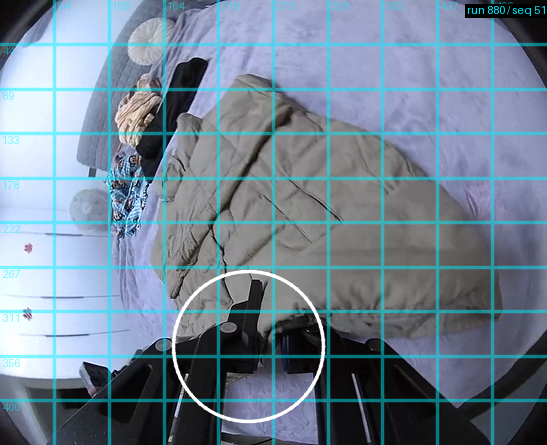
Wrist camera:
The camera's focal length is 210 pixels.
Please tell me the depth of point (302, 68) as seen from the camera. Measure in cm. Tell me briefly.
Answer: Roughly 25.9 centimeters from the viewpoint.
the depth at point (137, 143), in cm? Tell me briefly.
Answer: Looks like 84.2 centimeters.
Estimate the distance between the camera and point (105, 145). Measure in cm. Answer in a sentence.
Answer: Point (105, 145) sits about 126.4 centimeters away.
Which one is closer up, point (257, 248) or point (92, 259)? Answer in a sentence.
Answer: Point (257, 248) is nearer.
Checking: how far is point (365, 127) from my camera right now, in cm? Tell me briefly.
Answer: About 19.8 centimeters from the camera.
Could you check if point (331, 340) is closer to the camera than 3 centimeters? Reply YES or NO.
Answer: NO
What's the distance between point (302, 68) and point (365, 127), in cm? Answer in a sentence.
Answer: I'd say 16.6 centimeters.
